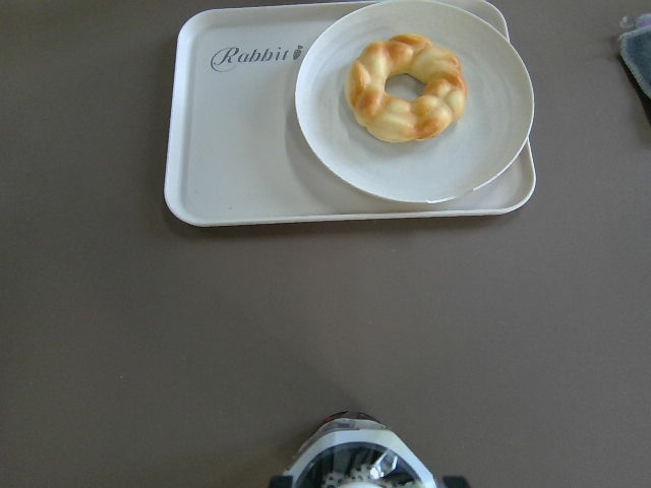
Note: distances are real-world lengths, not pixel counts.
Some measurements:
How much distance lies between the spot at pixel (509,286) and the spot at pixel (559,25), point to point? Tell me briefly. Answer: Estimated: 27 centimeters.
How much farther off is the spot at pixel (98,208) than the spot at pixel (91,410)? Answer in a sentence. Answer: The spot at pixel (98,208) is 5 centimeters farther back.
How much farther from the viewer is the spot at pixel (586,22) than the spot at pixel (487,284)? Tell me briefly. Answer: Close to 8 centimeters.
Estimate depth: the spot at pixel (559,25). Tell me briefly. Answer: 45 centimeters or so.
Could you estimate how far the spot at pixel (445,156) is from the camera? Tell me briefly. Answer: Maybe 40 centimeters.
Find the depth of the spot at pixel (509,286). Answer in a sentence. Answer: That's 37 centimeters.
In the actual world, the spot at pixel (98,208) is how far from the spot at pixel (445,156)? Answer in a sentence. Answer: They're about 30 centimeters apart.
